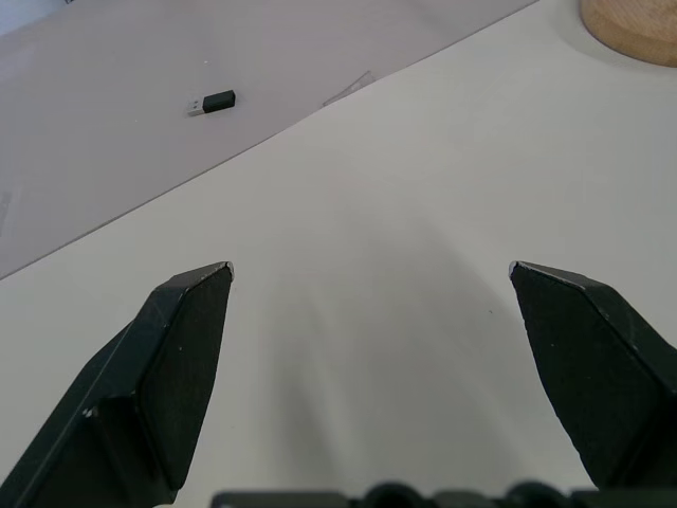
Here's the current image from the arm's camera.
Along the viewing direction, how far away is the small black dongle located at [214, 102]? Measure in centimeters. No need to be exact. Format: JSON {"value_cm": 30}
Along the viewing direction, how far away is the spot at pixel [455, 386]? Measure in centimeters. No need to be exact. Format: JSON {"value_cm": 15}
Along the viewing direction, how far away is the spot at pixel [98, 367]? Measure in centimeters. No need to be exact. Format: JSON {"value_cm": 6}
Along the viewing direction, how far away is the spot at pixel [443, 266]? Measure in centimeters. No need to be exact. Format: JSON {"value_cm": 18}
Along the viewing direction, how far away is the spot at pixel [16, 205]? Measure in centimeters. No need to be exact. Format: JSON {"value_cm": 29}
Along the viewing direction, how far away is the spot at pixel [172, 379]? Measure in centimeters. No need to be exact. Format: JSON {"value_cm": 7}
